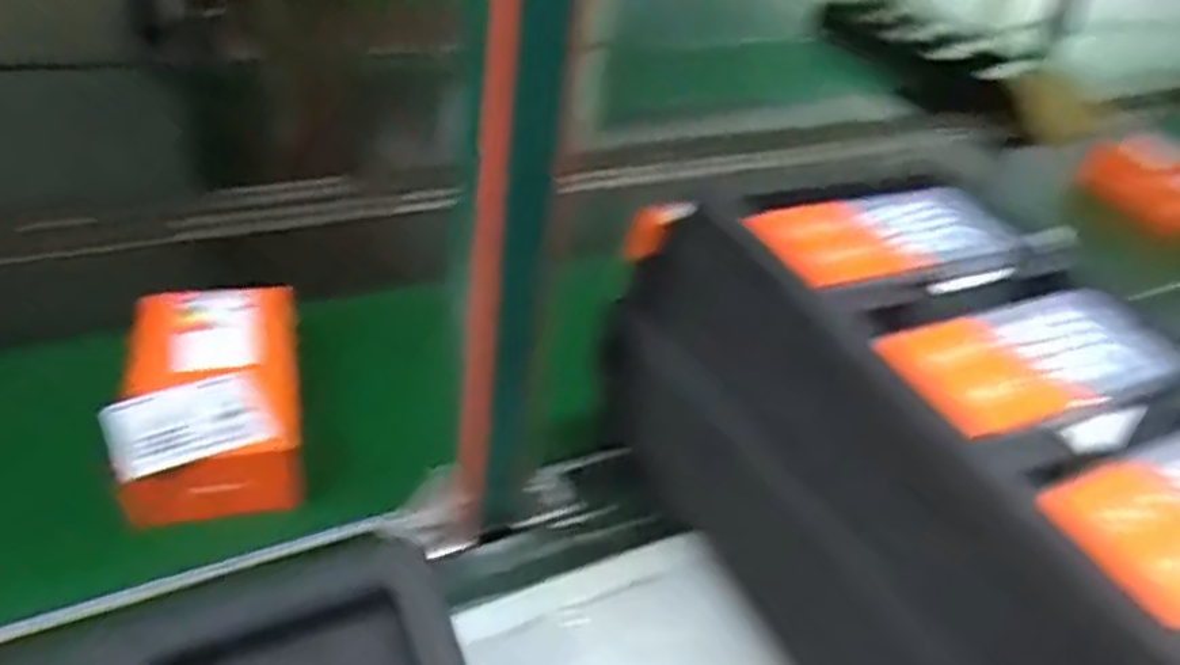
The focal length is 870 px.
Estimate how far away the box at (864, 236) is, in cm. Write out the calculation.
Endpoints: (773, 255), (1005, 224)
Real size ~ 14.8 cm
Size in pixels = sqrt((1005 - 773)**2 + (255 - 224)**2) = 234 px
Depth = focal length * real size / size in pixels = 870 * 14.8 / 234 = 55.0 cm
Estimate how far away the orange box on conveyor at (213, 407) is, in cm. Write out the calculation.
Endpoints: (201, 290), (201, 522)
Real size ~ 16.0 cm
Size in pixels = 522 - 290 = 232 px
Depth = focal length * real size / size in pixels = 870 * 16.0 / 232 = 60.0 cm
